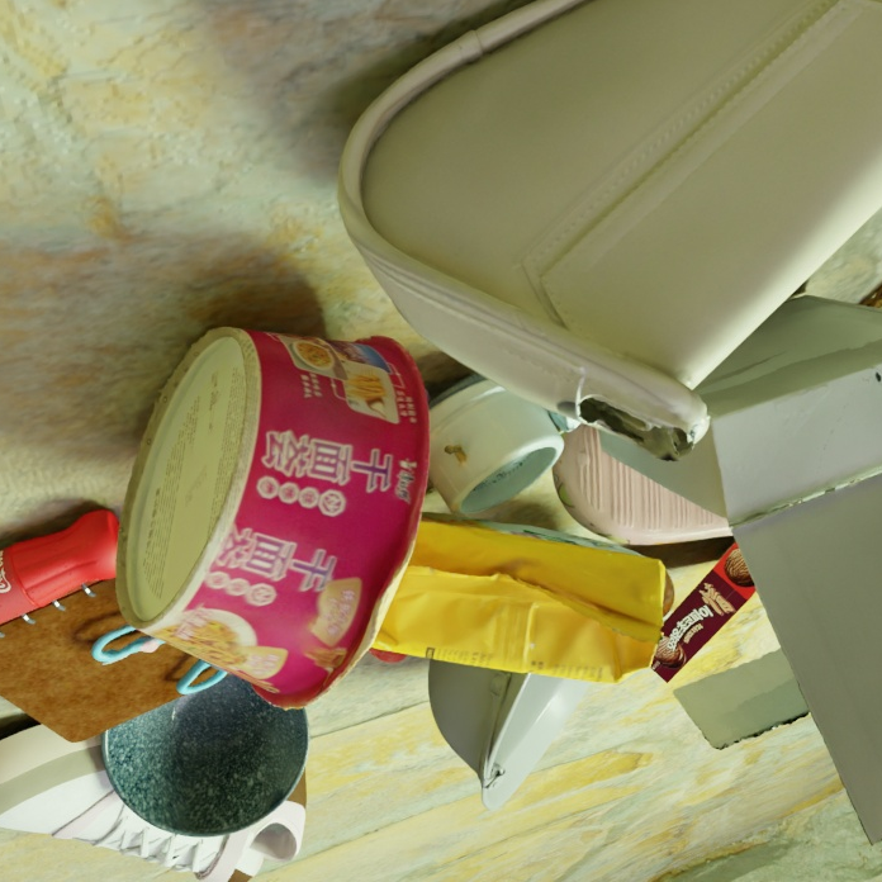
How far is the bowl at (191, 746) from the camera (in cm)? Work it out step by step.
Edges: (123, 802), (307, 720)
Physical size parallel to the image plane ≈ 14.0 cm
Size in the image = sqrt((307 - 123)^2 + (802 - 720)^2) = 201 px
Focal length ≈ 1160 px
Distance from the camera = focal length * physical size / size in the image = 1160 * 14.0 / 201 = 80.8 cm
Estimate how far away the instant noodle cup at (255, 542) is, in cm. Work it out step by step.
Edges: (272, 332), (272, 704)
Physical size parallel to the image plane ≈ 16.8 cm
Size in the image = 704 - 332 = 372 px
Distance from the camera = focal length * physical size / size in the image = 1160 * 16.8 / 372 = 52.4 cm
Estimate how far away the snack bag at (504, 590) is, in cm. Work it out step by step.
Edges: (400, 580), (663, 623)
Physical size parallel to the image plane ≈ 14.6 cm
Size in the image = sqrt((663 - 400)^2 + (623 - 580)^2) = 266 px
Distance from the camera = focal length * physical size / size in the image = 1160 * 14.6 / 266 = 63.7 cm
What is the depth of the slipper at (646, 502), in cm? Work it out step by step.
Edges: (566, 434), (719, 538)
Physical size parallel to the image plane ≈ 12.3 cm
Size in the image = sqrt((719 - 566)^2 + (538 - 434)^2) = 185 px
Distance from the camera = focal length * physical size / size in the image = 1160 * 12.3 / 185 = 77.1 cm
